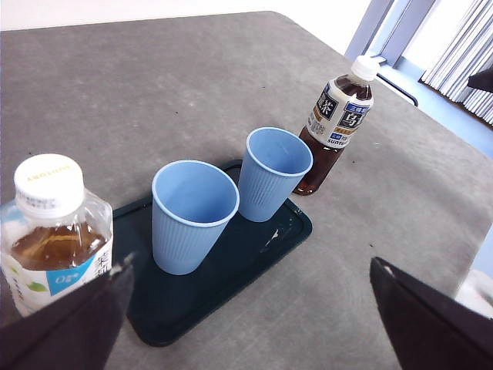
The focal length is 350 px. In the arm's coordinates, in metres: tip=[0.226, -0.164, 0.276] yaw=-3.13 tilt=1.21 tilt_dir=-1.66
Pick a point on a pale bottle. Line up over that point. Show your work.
Pale bottle: pixel (50, 232)
Where the gripper would land: below the picture
Gap right in the picture ~ -0.095 m
Gap up in the picture ~ 0.050 m
Picture right, in the arm's axes = (cos(yaw), sin(yaw)) = (cos(-3.13), sin(-3.13)) = (-1.000, -0.012)
Picture up, in the arm's axes = (-sin(yaw), cos(yaw)) = (0.012, -1.000)
Move = gap right * picture right + gap up * picture up = -0.095 * (-1.000, -0.012) + 0.050 * (0.012, -1.000) = (0.096, -0.049) m
New position = tip + move = (0.226, -0.164) + (0.096, -0.049) = (0.322, -0.213) m
Length of the move = sqrt(0.096**2 + (-0.049)**2) = 0.108 m
Lined up already (within 0.02 m)? 0.108 >= 0.02, so no
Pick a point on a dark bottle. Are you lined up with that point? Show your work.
Dark bottle: pixel (337, 116)
Where the gripper would land: below the picture
Gap right in the picture ~ 0.135 m
Gap up in the picture ~ 0.315 m
Picture right, in the arm's axes = (cos(yaw), sin(yaw)) = (cos(-3.13), sin(-3.13)) = (-1.000, -0.012)
Picture up, in the arm's axes = (-sin(yaw), cos(yaw)) = (0.012, -1.000)
Move = gap right * picture right + gap up * picture up = 0.135 * (-1.000, -0.012) + 0.315 * (0.012, -1.000) = (-0.131, -0.317) m
New position = tip + move = (0.226, -0.164) + (-0.131, -0.317) = (0.095, -0.481) m
Length of the move = sqrt((-0.131)**2 + (-0.317)**2) = 0.343 m
Lined up (within 0.02 m)? 0.343 >= 0.02, so no
